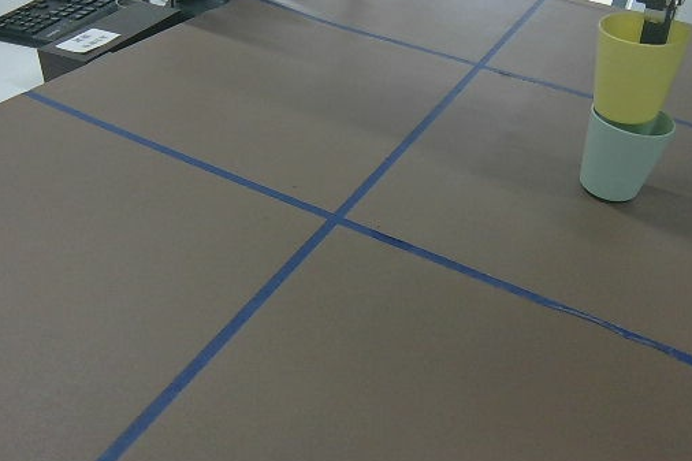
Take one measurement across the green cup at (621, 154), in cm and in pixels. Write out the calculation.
Actual size ≈ 6.9 cm
Endpoints: (583, 149), (658, 160)
Size in the image = √((658 − 583)² + (160 − 149)²) = 76 px
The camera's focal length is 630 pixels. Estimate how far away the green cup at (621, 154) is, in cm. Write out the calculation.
Distance from the camera = focal length × actual size / size in the image = 630 × 6.9 / 76 = 57.2 cm
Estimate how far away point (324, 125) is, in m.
0.701
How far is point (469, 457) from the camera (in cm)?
39.3
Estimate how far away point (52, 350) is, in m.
0.429
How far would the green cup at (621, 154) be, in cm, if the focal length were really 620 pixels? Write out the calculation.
Distance from the camera = focal length × actual size / size in the image = 620 × 6.9 / 76 = 56.3 cm
